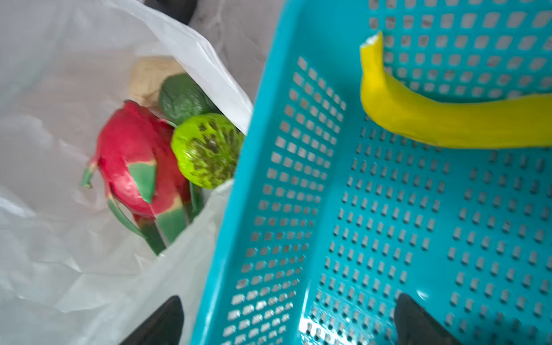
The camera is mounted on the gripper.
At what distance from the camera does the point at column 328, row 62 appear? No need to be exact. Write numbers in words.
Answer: seventeen centimetres
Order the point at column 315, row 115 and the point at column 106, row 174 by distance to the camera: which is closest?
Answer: the point at column 315, row 115
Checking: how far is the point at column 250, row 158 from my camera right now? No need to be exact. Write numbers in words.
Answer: fifteen centimetres
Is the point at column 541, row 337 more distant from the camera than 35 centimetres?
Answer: no
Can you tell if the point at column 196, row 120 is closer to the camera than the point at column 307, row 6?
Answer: no
